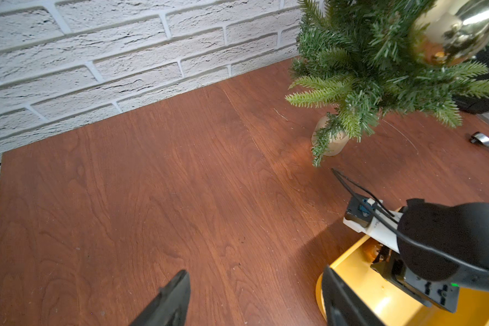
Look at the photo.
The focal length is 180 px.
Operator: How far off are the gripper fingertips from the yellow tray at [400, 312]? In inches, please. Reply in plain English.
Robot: Right now, the yellow tray at [400, 312] is 14 inches from the gripper tips.
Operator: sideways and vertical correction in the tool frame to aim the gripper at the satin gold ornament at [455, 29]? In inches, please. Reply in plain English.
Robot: The in-plane displacement from the gripper axis to the satin gold ornament at [455, 29] amounts to 6 inches right and 5 inches up.
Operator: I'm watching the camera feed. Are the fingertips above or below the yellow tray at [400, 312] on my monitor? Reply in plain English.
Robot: The fingertips appear above the yellow tray at [400, 312] in the shot.
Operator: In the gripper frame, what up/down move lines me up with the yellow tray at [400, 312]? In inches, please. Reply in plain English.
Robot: For the arm to point straight at the yellow tray at [400, 312], its up/down shift in the gripper frame is 9 inches down.
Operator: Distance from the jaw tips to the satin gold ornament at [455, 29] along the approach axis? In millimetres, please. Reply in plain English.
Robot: The forward offset of the satin gold ornament at [455, 29] from the gripper's fingertips along the approach axis is 114 millimetres.
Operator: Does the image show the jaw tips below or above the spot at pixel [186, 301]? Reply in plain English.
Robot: In the image, the jaw tips are above the spot at pixel [186, 301].
